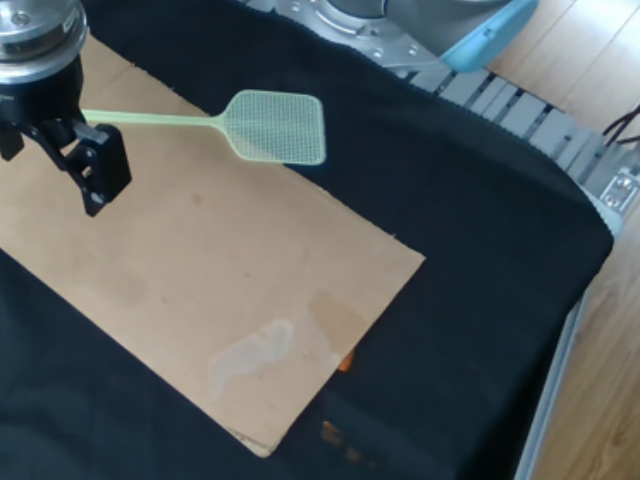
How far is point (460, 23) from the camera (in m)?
0.861
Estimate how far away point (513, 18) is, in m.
0.847
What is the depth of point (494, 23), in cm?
84.4
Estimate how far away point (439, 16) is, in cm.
86.9
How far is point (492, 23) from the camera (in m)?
0.845
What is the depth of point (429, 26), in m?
0.892
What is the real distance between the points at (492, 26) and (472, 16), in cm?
2.4
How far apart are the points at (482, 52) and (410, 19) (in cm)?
9.3
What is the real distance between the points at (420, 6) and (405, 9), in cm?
2.4
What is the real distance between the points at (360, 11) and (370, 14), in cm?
1.4
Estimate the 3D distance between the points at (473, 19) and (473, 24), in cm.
0.6
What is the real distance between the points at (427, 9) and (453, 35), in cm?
4.0
